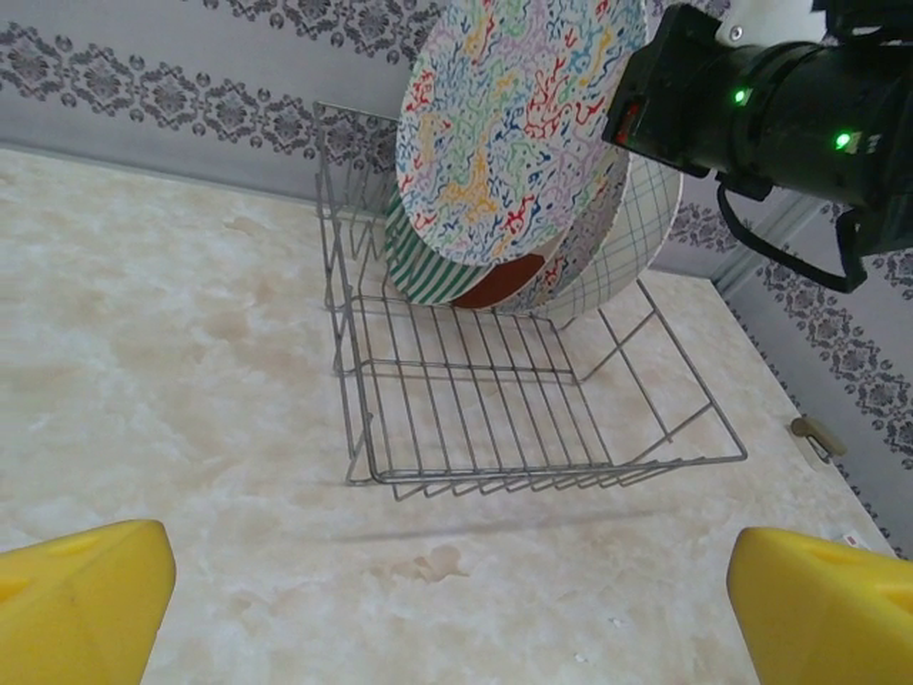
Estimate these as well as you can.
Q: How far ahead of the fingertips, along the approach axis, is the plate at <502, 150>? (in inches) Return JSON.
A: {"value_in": 15.9}
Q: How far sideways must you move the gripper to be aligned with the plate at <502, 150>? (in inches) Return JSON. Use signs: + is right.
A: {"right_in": 1.6}
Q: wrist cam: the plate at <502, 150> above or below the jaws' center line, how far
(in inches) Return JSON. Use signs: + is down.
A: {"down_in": -0.7}
